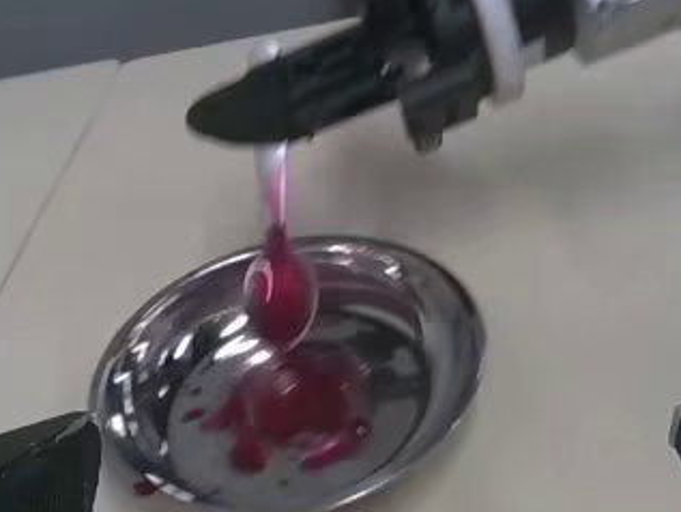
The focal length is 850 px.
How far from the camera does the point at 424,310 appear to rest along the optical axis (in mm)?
310

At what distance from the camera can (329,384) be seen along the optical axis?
306 millimetres

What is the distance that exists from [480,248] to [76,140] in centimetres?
29.8

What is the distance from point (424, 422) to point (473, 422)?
2.2cm

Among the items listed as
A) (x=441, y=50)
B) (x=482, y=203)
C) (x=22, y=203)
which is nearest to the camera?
(x=441, y=50)

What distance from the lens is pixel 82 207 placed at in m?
0.469

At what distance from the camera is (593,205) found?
0.372m

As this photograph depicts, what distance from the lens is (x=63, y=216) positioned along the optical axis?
46.4 centimetres

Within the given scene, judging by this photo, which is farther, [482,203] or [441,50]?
[482,203]

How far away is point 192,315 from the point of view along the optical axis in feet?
1.100

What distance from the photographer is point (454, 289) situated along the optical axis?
0.303m

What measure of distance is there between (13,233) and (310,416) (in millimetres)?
246

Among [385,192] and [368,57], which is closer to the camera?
[368,57]

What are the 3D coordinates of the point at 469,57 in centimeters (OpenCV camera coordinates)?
(4.4, -6.8, 30.5)

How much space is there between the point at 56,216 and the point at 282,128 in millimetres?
199

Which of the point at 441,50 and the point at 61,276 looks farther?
the point at 61,276

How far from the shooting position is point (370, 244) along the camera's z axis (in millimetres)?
331

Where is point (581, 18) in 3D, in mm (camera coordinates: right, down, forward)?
(84, -83, 312)

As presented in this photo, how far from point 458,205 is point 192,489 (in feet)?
0.608

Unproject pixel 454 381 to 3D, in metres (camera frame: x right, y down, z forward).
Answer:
(0.038, 0.042, 0.281)

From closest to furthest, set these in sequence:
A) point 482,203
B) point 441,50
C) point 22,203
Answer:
1. point 441,50
2. point 482,203
3. point 22,203

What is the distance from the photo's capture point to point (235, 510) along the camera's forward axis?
0.822 feet

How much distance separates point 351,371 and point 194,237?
140 mm
